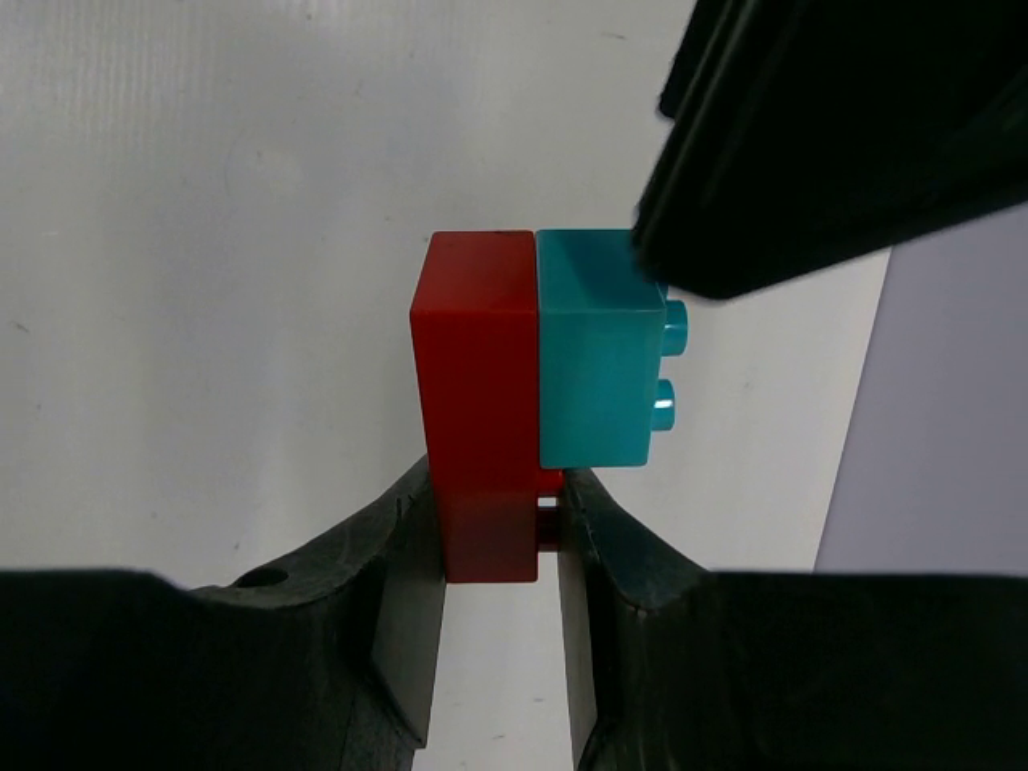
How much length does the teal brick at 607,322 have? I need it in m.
0.042

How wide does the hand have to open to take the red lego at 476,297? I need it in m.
0.019

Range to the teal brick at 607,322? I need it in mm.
95

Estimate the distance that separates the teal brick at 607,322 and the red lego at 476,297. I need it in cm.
2.0

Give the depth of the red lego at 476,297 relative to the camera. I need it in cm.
9.7

